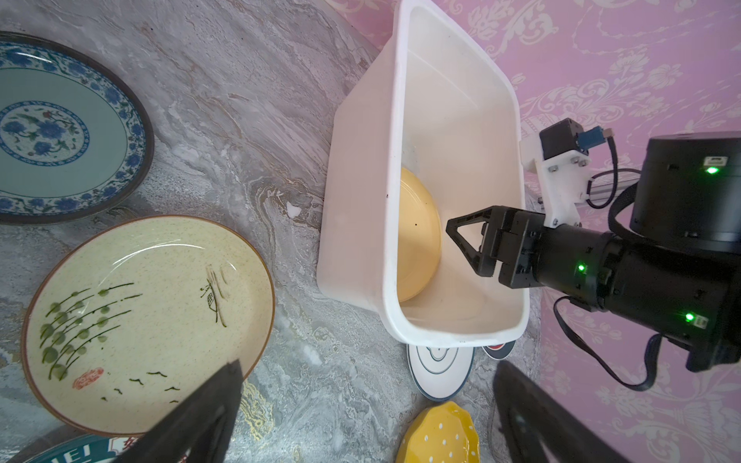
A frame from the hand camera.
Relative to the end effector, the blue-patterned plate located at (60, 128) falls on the left.
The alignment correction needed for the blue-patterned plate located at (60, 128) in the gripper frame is 271mm left and 57mm up.
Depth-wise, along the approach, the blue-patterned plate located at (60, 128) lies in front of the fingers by 186mm.
